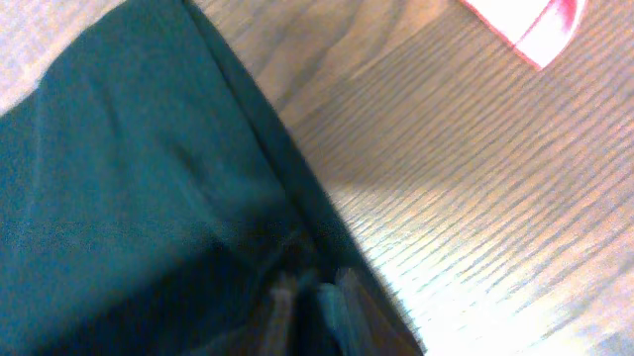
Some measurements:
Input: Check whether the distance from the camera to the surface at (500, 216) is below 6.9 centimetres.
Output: No.
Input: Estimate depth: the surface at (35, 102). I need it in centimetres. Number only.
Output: 19.7
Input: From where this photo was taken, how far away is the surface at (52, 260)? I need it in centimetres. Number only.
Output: 19.3
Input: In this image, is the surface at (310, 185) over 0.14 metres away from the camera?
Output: Yes.
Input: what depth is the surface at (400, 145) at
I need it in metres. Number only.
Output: 0.170
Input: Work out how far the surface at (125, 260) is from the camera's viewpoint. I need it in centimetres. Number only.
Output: 18.8
